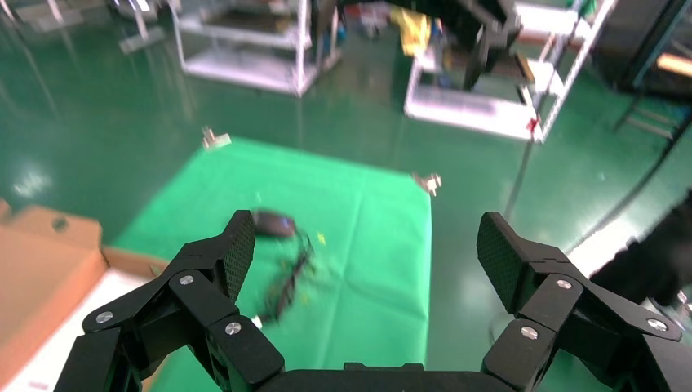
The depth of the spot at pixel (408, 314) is 22.9 in.
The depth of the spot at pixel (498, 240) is 5.4 in.
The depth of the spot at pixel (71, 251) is 21.6 in.
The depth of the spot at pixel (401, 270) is 25.3 in.
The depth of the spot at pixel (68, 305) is 20.4 in.
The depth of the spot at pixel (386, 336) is 21.6 in.
